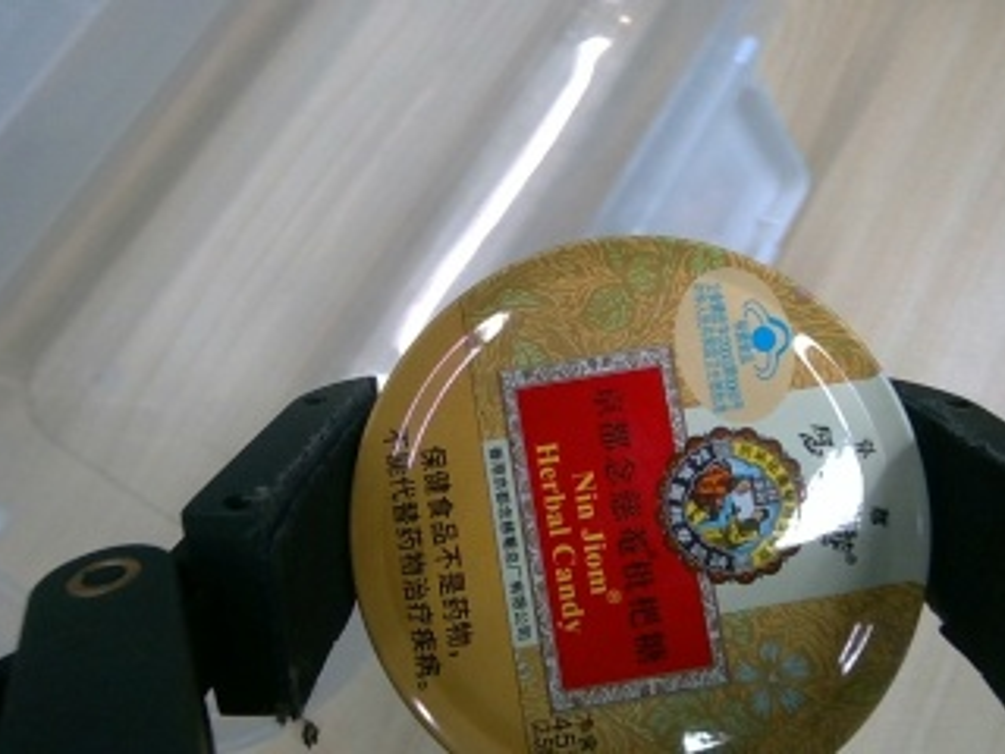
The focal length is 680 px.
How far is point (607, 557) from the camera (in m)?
0.076
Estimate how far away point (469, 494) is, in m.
0.077
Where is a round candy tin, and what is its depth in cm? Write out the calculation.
Location: (642, 548)
Edge pixels: (356, 494), (924, 494)
Size in pixels = 924 - 356 = 568 px
Real size ≈ 6.5 cm
Depth = focal length × real size / size in pixels = 680 × 6.5 / 568 = 7.8 cm
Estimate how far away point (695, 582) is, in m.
0.076
